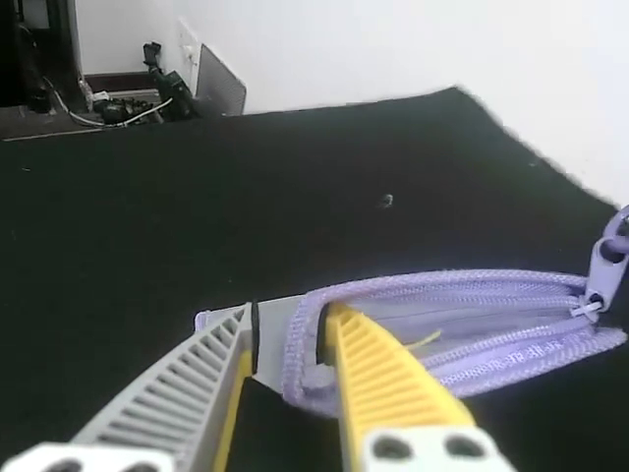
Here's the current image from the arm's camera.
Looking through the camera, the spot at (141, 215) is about 13.7 inches away.
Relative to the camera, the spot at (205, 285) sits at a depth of 12.2 inches.
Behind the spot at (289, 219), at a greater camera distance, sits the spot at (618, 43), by 2.7 inches.
